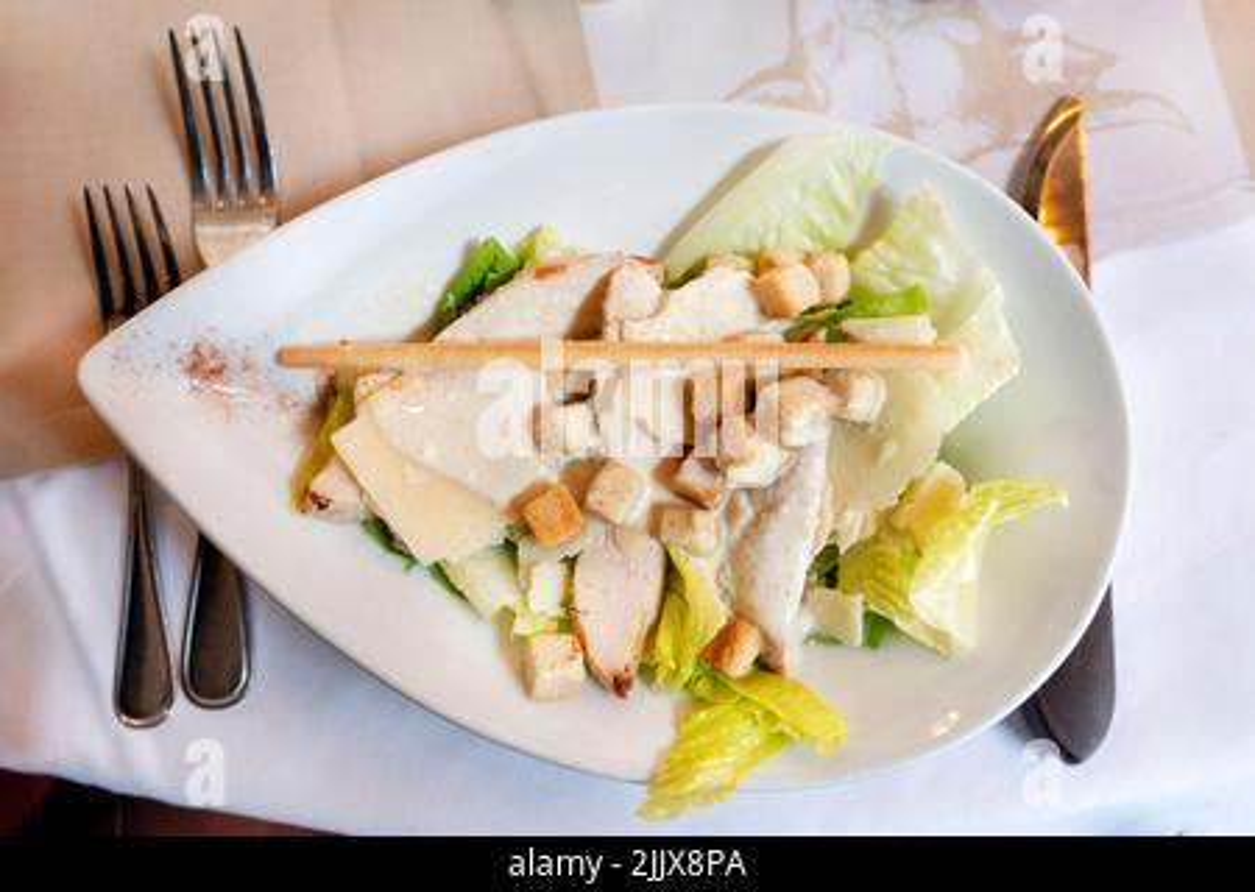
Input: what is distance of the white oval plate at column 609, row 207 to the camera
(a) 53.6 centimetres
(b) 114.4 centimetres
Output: (a)
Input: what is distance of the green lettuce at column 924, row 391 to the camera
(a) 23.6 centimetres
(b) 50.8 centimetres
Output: (b)
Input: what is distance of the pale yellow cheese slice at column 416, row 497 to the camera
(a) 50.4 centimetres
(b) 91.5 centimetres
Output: (a)
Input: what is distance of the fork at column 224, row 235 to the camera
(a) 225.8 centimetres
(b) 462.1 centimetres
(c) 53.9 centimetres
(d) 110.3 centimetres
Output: (c)
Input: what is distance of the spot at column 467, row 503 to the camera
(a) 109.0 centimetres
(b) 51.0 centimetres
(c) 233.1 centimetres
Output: (b)
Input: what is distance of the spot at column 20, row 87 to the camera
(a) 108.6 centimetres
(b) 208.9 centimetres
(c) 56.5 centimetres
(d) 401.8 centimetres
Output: (c)
